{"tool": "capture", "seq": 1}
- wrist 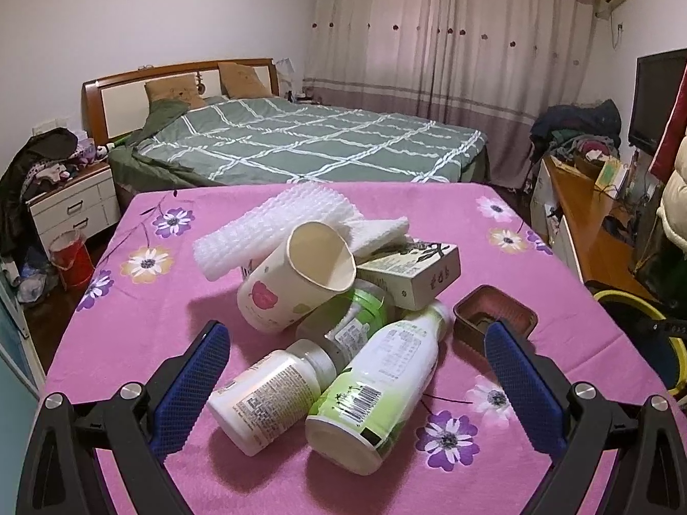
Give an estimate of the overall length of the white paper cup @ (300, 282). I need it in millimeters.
103 mm.

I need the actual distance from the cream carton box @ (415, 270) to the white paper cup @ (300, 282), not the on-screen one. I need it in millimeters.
89 mm.

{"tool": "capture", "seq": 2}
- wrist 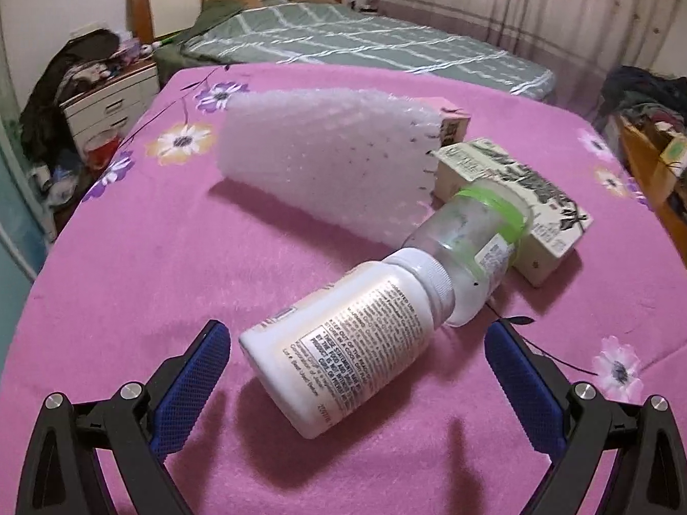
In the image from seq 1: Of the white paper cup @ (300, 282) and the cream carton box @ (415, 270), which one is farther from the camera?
The cream carton box.

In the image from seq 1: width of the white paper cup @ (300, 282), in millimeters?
51 mm.

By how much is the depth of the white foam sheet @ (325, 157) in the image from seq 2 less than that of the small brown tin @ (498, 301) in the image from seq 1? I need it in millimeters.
105 mm.

